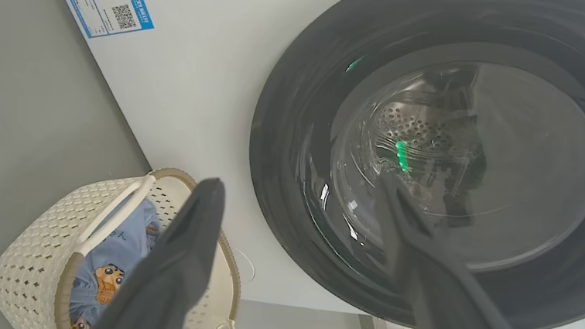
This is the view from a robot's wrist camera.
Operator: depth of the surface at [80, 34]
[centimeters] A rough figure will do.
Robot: Roughly 48 centimeters
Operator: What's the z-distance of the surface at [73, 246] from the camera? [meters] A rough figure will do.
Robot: Roughly 0.37 meters
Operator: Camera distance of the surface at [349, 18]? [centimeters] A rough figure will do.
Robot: Roughly 32 centimeters
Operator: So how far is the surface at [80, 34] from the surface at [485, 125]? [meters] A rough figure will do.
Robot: Roughly 0.51 meters
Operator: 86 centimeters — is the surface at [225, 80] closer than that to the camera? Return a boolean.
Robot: True
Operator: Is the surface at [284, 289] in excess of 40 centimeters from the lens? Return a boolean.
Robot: True
